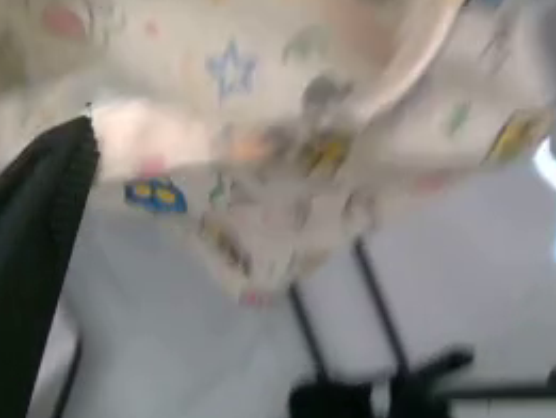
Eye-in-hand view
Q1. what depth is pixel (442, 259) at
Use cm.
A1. Pixel (442, 259) sits about 127.3 cm away.

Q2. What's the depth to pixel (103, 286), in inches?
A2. 41.5 in.

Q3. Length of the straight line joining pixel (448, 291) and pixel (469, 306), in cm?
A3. Straight line: 5.0 cm.

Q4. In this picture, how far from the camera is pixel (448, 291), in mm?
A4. It's 1262 mm away.

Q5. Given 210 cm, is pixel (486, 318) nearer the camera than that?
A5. yes

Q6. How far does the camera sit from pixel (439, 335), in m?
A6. Its depth is about 1.235 m.

